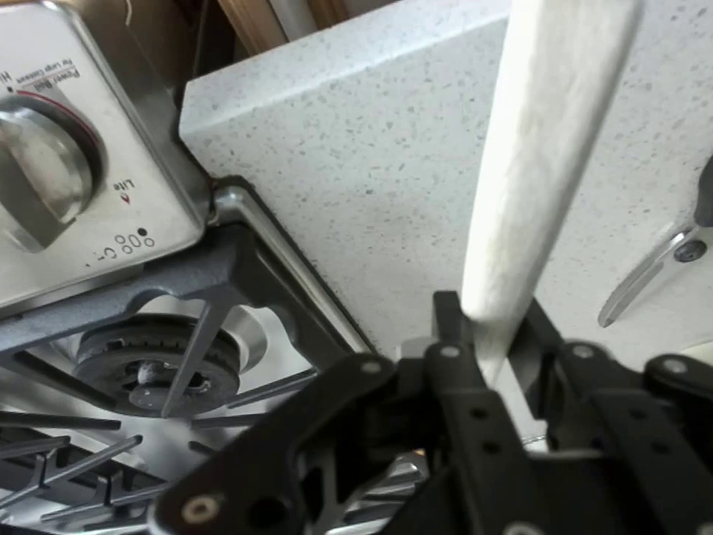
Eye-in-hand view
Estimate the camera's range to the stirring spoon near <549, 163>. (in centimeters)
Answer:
10.8
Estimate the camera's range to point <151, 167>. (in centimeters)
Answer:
23.0
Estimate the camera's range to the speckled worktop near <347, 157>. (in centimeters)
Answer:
26.0
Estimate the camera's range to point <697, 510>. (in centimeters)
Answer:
7.0
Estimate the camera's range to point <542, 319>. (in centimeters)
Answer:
14.4
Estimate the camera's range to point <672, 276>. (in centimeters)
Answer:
36.5
